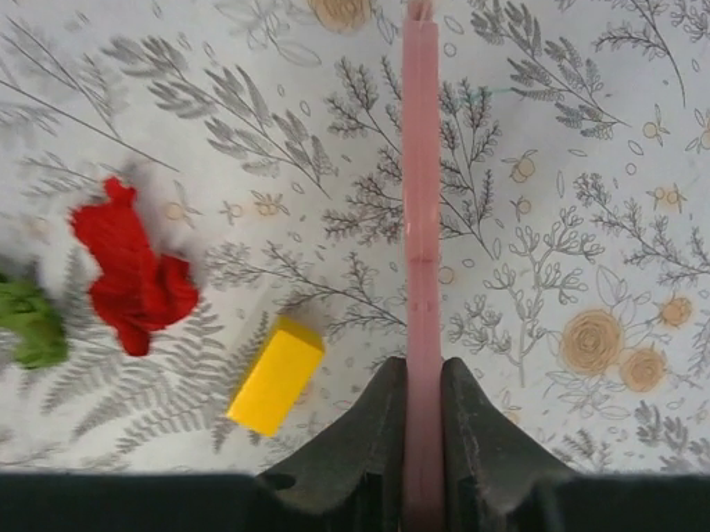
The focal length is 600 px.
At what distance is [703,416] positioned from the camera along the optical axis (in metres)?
0.346

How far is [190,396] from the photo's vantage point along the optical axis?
30.6 centimetres

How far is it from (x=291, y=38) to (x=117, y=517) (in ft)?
0.898

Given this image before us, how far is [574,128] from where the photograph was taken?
0.995ft

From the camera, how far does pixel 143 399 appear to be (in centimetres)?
30.3

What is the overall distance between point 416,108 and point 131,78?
169 millimetres

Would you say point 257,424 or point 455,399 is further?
point 257,424

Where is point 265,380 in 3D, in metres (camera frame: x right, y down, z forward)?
(-0.041, 0.053, 0.283)

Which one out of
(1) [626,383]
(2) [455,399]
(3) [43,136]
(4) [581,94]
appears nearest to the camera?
(2) [455,399]

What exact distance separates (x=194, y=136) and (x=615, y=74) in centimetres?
21.0

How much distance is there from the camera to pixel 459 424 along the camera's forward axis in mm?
96

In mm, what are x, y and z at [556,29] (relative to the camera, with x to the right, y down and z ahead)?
(100, -117, 293)

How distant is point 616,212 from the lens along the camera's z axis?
1.031 ft

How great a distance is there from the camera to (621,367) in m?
0.333

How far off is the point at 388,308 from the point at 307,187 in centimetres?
7.3

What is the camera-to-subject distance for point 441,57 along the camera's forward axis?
0.289 m

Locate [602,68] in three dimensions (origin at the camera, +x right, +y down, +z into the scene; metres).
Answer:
(0.127, -0.102, 0.299)

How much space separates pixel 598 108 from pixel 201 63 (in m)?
0.195

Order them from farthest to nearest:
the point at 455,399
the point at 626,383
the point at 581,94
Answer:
1. the point at 626,383
2. the point at 581,94
3. the point at 455,399

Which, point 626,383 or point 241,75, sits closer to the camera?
point 241,75

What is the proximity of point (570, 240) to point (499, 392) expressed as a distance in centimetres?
9.3

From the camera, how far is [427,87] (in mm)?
158

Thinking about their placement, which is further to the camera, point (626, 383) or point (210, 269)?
point (626, 383)
